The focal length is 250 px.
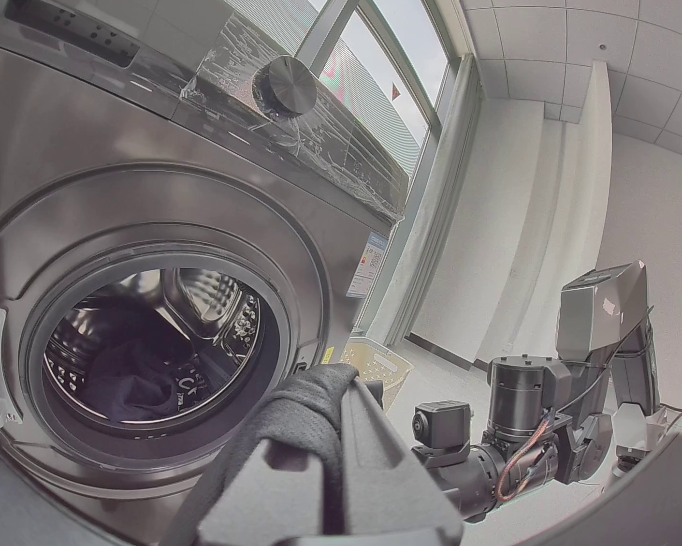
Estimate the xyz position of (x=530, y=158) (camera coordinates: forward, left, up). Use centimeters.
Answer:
(200.0, -192.2, 108.4)

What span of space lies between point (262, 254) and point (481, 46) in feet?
9.12

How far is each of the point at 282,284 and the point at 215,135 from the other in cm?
18.5

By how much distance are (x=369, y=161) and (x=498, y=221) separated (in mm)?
2391

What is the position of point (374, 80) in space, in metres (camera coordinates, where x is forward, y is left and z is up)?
(1.291, -0.226, 1.198)

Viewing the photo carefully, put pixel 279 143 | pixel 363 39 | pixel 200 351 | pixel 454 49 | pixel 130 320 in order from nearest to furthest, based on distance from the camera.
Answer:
pixel 279 143
pixel 130 320
pixel 200 351
pixel 363 39
pixel 454 49

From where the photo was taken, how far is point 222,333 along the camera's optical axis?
59.5 cm

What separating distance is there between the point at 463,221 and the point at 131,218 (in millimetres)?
2631

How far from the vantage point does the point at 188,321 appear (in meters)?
0.52

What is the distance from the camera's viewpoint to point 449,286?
93.31 inches

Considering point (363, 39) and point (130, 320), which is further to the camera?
point (363, 39)

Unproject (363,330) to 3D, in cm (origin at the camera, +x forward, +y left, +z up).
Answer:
(214.6, -19.5, -49.5)

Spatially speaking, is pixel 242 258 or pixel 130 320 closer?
pixel 242 258

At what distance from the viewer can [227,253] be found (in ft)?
0.76

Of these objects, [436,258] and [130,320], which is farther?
[436,258]

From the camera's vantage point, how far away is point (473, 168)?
229.5 centimetres

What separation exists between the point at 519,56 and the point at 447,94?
820 millimetres

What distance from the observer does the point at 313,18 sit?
0.83 m

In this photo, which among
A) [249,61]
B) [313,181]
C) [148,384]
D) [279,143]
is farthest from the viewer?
[148,384]

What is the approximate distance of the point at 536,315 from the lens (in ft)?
6.79

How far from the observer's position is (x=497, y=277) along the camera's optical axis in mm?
2144

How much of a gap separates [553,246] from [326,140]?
2.73 meters

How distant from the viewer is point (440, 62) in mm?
1760
